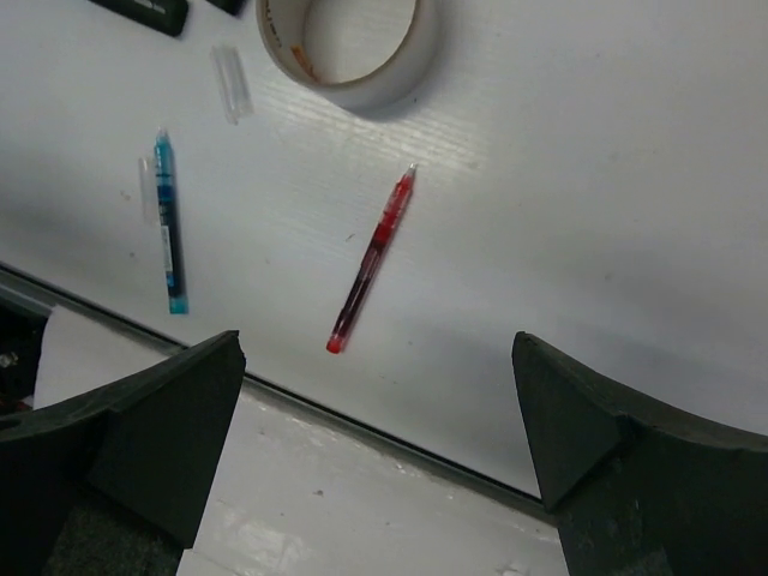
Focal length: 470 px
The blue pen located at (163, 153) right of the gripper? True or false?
false
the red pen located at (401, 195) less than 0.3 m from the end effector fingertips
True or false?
true
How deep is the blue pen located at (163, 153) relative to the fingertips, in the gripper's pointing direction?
7.0 in
